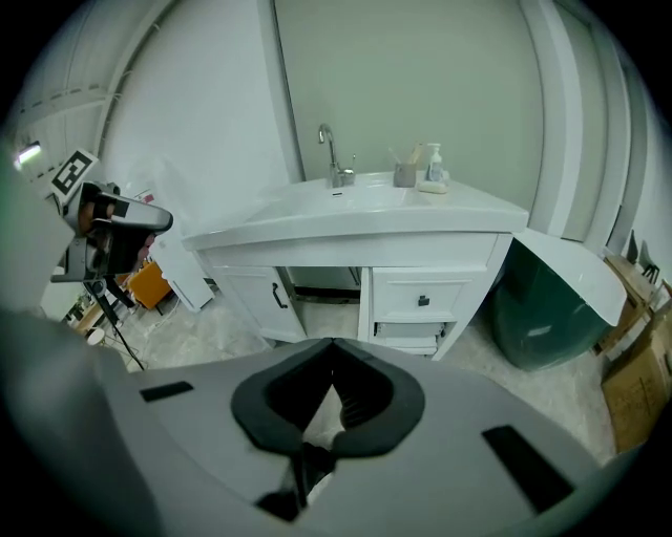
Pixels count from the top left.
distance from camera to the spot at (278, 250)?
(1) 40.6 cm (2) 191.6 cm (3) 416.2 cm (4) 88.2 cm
(1)
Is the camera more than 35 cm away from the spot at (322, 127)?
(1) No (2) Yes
(2)
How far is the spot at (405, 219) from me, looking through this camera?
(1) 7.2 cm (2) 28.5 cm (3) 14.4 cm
(2)
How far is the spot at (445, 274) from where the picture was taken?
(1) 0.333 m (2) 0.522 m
(1)
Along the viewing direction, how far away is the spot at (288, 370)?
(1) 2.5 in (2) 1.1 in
(1)
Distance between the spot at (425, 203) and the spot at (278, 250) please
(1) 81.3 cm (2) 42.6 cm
(2)
